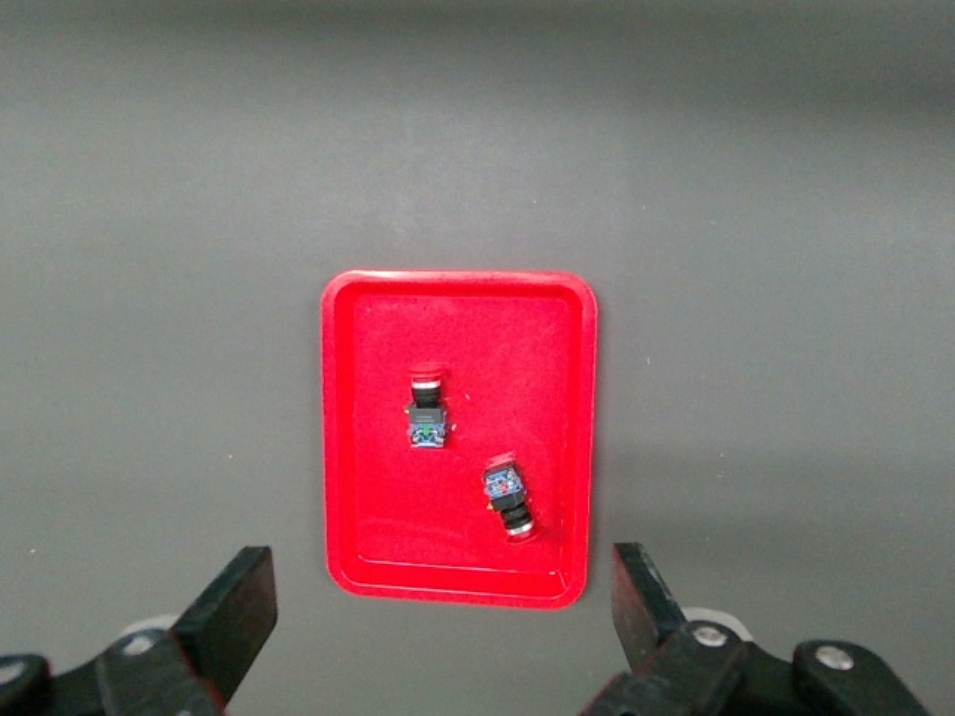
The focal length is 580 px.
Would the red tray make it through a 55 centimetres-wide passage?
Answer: yes
